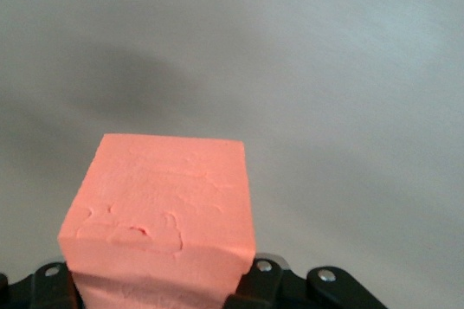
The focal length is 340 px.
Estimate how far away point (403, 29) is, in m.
0.273
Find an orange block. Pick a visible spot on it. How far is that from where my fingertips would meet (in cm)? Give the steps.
Where the fingertips would meet: at (167, 234), depth ~ 16.4 cm
Orange block: at (157, 235), depth ~ 10.7 cm
Forward = object depth - fingertip depth = 10.7 - 16.4 = -5.7 cm
Right of the fingertips ~ 0.1 cm
Down from the fingertips ~ -2.0 cm
Distance = sqrt(forward**2 + right**2 + down**2) = sqrt((-5.7)**2 + 0.1**2 + (-2.0)**2) = 6.0 cm
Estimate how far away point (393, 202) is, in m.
0.318
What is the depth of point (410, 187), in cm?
31.0
